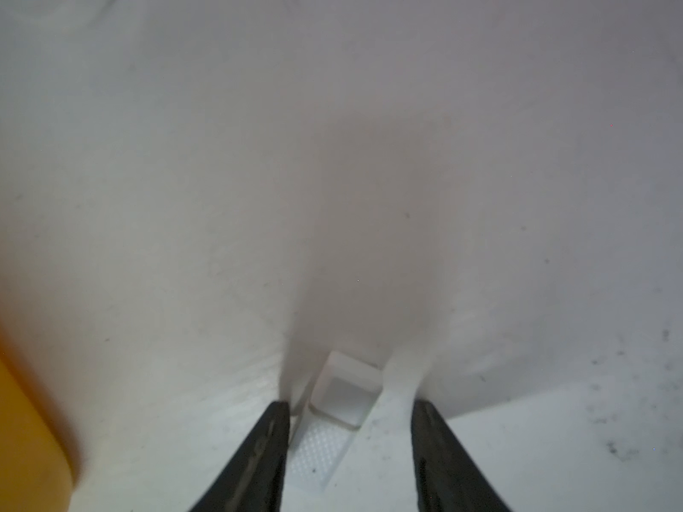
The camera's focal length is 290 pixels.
how far is it the white flash drive at (317, 448) to the surface at (122, 402)
Round it.
Approximately 0.07m.
I'm trying to figure out if the surface at (426, 71) or the white flash drive at (317, 448) is closer to the camera. Which?
The surface at (426, 71), I think.
Where along the depth axis is the surface at (440, 221), counting from the camera? Round it.
Approximately 0.07m.
Pick the farther one: the surface at (122, 402) or the surface at (538, 83).
The surface at (122, 402) sits farther back.
Checking: how far is the surface at (275, 330) from my camera right now? Round it.
The camera is 0.09m from the surface at (275, 330).
Could you estimate how far the surface at (208, 423) is from the camera? Round it.
Approximately 0.10m.
How far away does the surface at (124, 260) sit from the point where this was shot? Round it.
0.08m or so.
How much distance lies between the surface at (538, 83) and the surface at (275, 330), point to point? Round it.
Looks like 0.09m.
